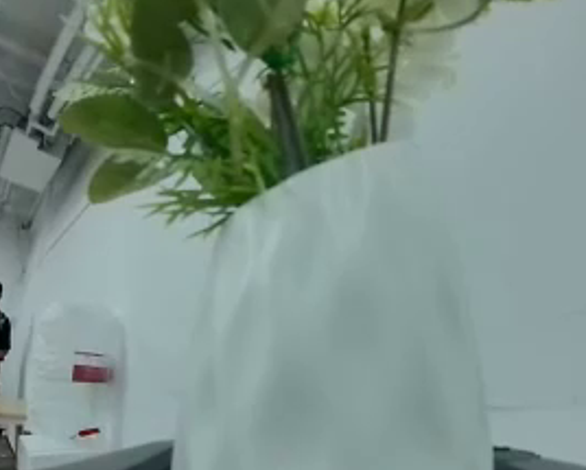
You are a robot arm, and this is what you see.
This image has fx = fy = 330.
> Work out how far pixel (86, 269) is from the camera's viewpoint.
Pixel (86, 269) sits about 1950 mm away.
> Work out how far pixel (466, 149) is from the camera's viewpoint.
Pixel (466, 149) sits about 592 mm away.
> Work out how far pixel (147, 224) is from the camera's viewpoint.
Pixel (147, 224) sits about 1459 mm away.
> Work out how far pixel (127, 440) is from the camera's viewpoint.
Pixel (127, 440) sits about 1001 mm away.
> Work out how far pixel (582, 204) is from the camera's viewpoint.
Pixel (582, 204) sits about 418 mm away.
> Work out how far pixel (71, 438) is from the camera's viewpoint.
Pixel (71, 438) sits about 982 mm away.
